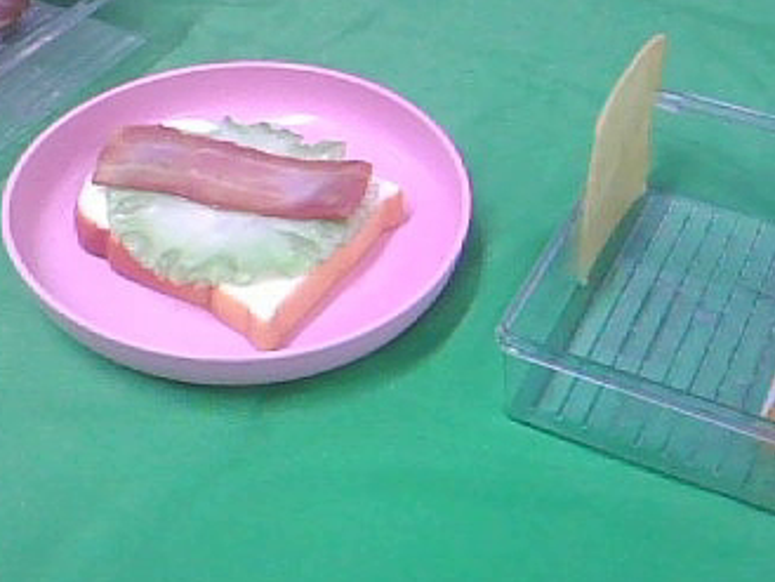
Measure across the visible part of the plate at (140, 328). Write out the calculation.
Actual size ≈ 20.1 cm
Edges: (3, 222), (467, 222)
Apparent size = 467 - 3 = 464 px
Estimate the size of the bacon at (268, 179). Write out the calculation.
Actual size ≈ 12.0 cm
Edges: (102, 151), (362, 196)
Apparent size = √((362 - 102)² + (196 - 151)²) = 264 px
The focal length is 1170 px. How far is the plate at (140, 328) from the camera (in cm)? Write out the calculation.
Depth = focal length · actual size / apparent size = 1170 · 20.1 / 464 = 50.7 cm
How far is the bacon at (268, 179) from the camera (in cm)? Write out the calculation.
Depth = focal length · actual size / apparent size = 1170 · 12.0 / 264 = 53.2 cm
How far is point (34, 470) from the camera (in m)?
0.451
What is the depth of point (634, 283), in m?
0.527
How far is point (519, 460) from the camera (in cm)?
45.8
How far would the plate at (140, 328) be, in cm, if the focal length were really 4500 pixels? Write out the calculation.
Depth = focal length · actual size / apparent size = 4500 · 20.1 / 464 = 194.9 cm
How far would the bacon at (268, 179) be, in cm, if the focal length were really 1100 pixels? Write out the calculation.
Depth = focal length · actual size / apparent size = 1100 · 12.0 / 264 = 50.0 cm
